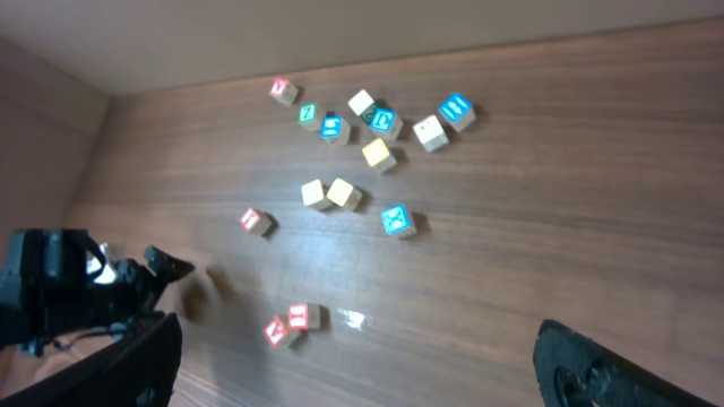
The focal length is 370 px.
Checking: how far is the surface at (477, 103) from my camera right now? 46.7 centimetres.
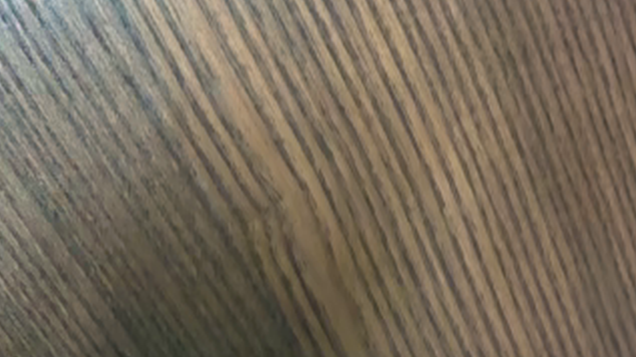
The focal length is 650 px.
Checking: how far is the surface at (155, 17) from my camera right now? 9.9 centimetres.
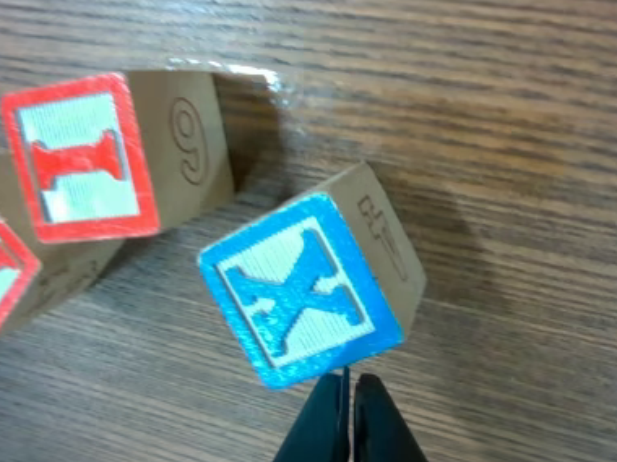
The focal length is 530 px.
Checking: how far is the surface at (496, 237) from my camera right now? 10.8 centimetres.
